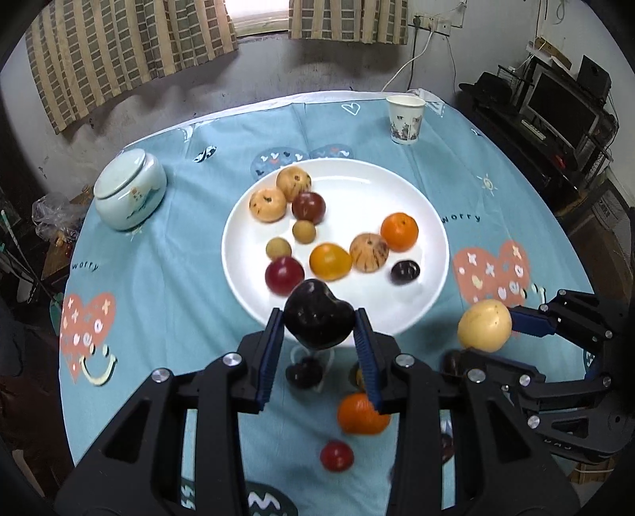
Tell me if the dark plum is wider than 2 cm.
yes

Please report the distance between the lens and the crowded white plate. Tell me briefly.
I'd estimate 27.6 cm.

